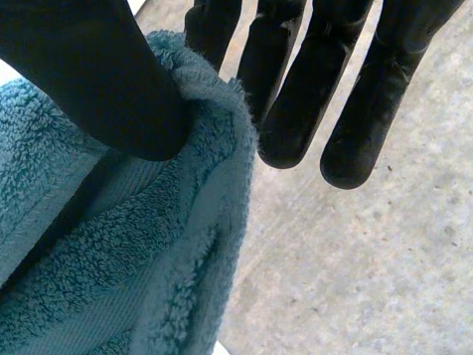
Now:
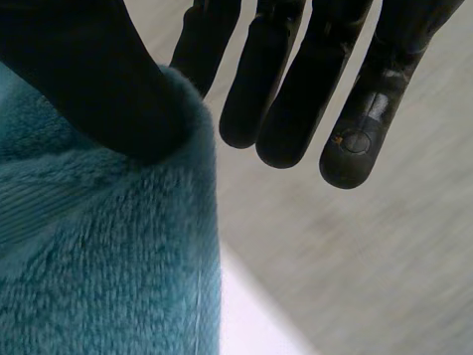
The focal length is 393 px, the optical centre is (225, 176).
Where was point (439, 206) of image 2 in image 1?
out of view
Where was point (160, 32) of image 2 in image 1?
[251, 258]
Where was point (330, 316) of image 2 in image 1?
out of view
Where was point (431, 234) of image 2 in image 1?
out of view
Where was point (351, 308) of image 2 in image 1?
out of view
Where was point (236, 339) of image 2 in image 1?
out of view
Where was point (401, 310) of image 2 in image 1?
out of view
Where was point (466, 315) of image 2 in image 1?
out of view
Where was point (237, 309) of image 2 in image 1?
out of view
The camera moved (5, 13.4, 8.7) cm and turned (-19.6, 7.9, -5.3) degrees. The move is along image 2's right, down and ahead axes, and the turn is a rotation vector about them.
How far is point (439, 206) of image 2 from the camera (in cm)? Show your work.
Match in image 1: out of view, so can't triangulate
Depth ≈ 55.7 cm
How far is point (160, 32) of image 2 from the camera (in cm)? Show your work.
Match in image 1: (251, 258)
Lens distortion: small
With the camera's turn undone = (251, 258) rotated by (19.6, -7.9, 5.3) degrees = (195, 122)
Disparity in y = 122 − 32 = 90 px
Pixels from centre = 122 − 176 = -54 px
Depth = (focal length × move down − pixels from centre × move ahead) ÷ disparity = (393 × 13.4 − (-54) × 8.7) ÷ 90 = (5266.2 − (-469.8)) ÷ 90 = 5736 ÷ 90 = 63.7 cm
